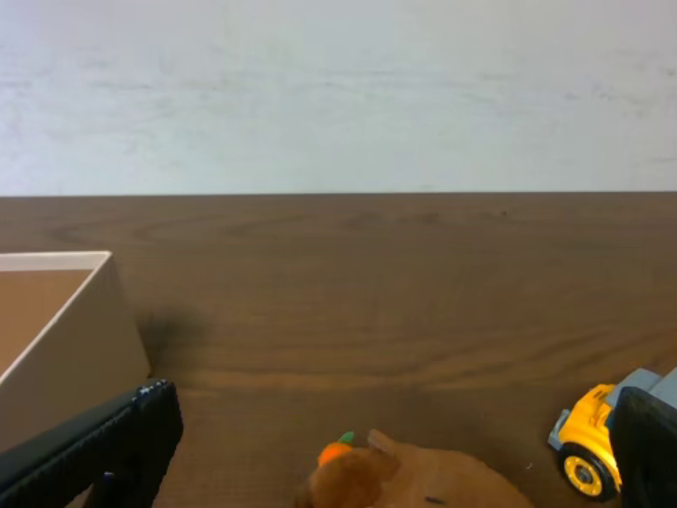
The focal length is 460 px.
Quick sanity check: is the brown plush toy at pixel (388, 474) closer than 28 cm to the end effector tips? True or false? true
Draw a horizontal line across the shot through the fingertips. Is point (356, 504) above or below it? below
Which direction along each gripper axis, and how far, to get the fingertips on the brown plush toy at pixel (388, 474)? left: 0.1 cm, down: 9.8 cm and forward: 6.7 cm
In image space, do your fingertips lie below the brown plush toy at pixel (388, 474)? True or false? false
